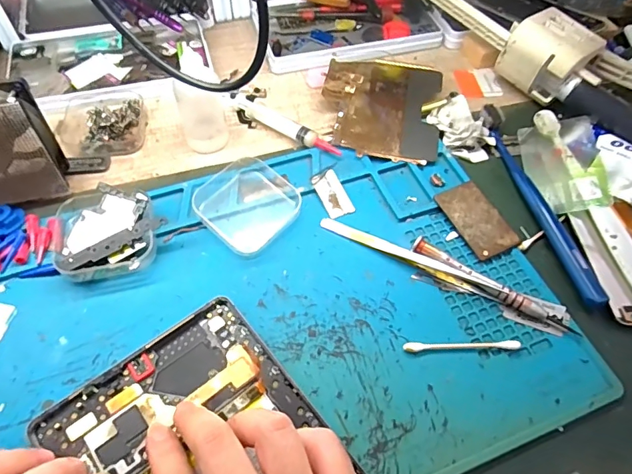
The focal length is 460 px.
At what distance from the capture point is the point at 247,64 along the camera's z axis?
448mm

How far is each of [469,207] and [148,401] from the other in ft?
0.82

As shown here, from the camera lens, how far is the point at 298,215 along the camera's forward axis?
1.100ft

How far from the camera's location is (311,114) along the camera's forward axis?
0.41 metres

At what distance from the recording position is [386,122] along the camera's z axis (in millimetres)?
384

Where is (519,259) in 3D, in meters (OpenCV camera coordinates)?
(0.143, 0.016, 0.319)

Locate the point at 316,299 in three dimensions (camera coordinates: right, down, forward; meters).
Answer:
(0.000, 0.041, 0.300)

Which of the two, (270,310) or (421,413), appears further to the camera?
(270,310)

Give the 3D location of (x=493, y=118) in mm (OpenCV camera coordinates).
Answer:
(149, -99, 381)

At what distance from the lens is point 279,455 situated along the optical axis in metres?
0.20

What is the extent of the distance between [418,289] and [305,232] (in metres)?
0.09

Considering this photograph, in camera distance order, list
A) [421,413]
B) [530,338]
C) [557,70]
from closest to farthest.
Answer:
[421,413] < [530,338] < [557,70]

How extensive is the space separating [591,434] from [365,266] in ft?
0.53

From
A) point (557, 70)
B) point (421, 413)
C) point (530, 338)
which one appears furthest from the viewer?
point (557, 70)

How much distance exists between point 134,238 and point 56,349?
81mm

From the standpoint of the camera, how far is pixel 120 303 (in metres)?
0.30

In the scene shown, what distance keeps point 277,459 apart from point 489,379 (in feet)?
0.47

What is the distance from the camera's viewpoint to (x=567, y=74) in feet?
1.23

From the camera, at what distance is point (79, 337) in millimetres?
283

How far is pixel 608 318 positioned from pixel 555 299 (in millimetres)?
34

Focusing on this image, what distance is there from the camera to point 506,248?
322 millimetres

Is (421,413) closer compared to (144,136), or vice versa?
(421,413)

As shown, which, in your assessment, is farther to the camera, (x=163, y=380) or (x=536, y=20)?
(x=536, y=20)
